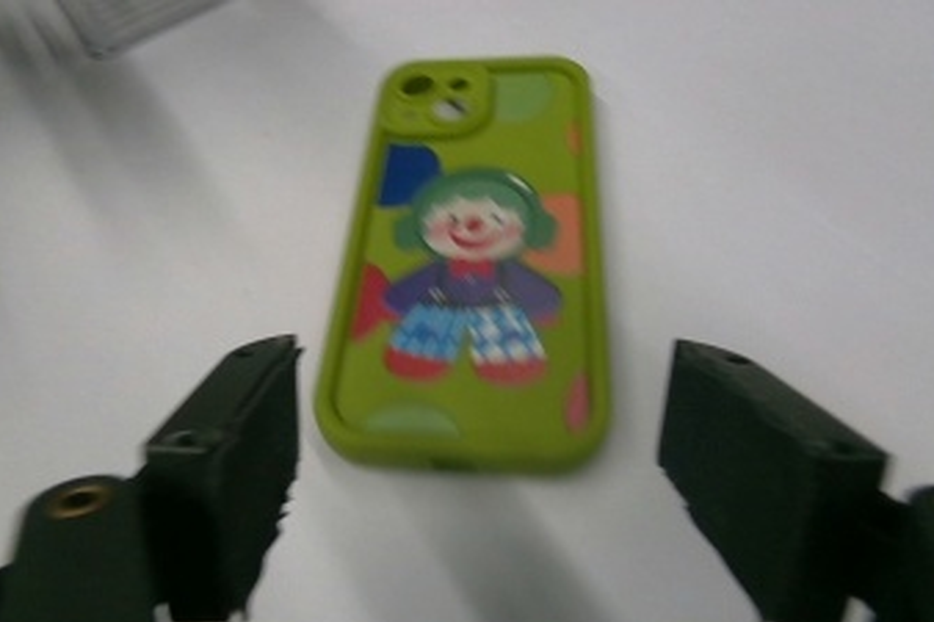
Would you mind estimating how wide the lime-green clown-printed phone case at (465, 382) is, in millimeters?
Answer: 74
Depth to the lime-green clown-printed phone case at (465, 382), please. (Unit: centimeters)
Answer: 15
